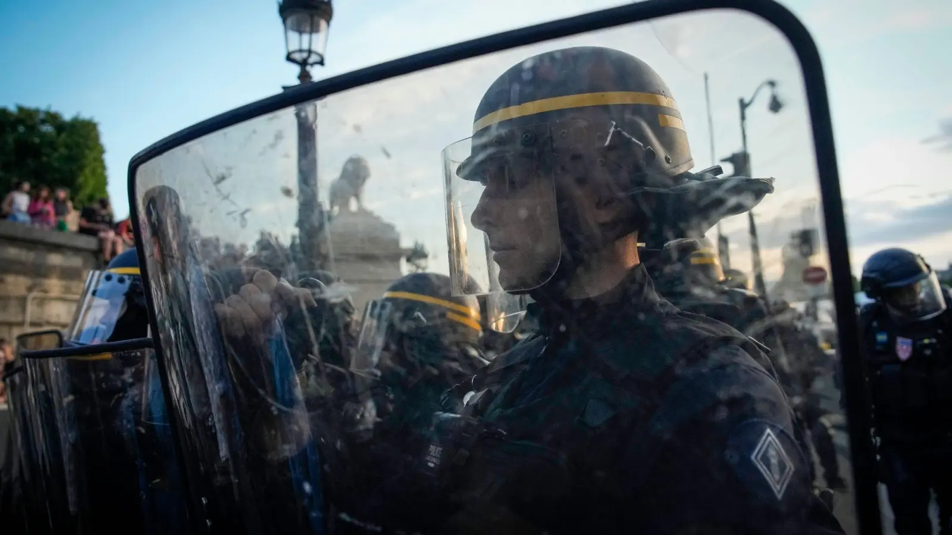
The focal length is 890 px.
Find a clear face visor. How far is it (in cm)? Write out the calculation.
Position in the image: (519, 204)
Endpoints: (458, 293), (578, 120)
Span in the image = sqrt((578 - 458)^2 + (293 - 120)^2) = 211 px
True span: about 27.5 cm
Depth = focal length * true span / span in the image = 890 * 27.5 / 211 = 116.0 cm
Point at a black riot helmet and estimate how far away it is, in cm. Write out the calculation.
Position in the image: (566, 158)
Endpoints: (448, 204), (771, 181)
Span in the image = sqrt((771 - 448)^2 + (204 - 181)^2) = 324 px
True span: about 41.9 cm
Depth = focal length * true span / span in the image = 890 * 41.9 / 324 = 115.1 cm
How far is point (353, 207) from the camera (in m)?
1.11
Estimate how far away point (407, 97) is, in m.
1.09
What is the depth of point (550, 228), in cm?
115.1
